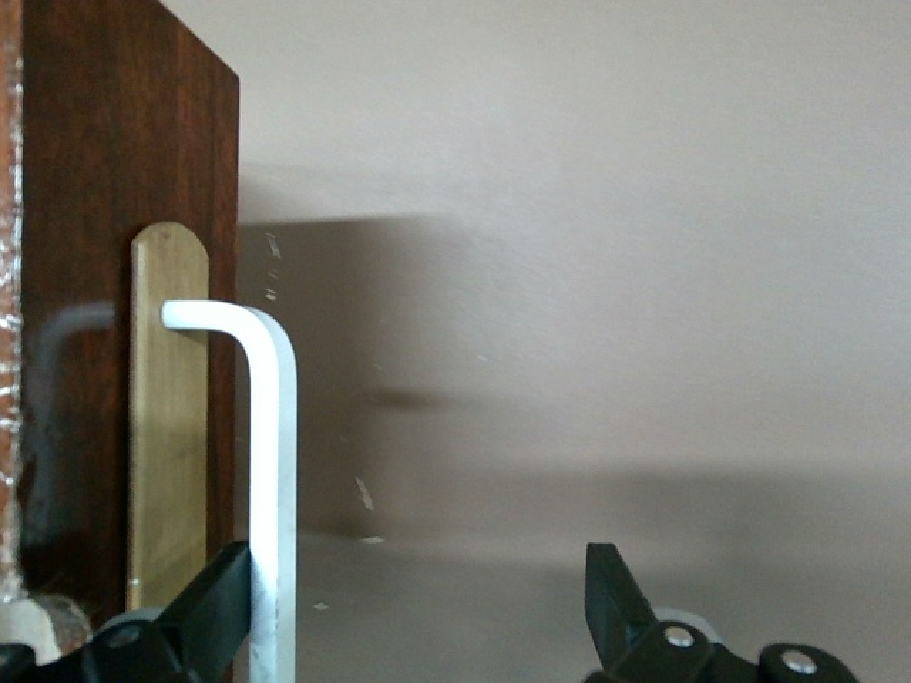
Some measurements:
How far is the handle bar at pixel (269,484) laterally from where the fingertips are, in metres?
0.038 left
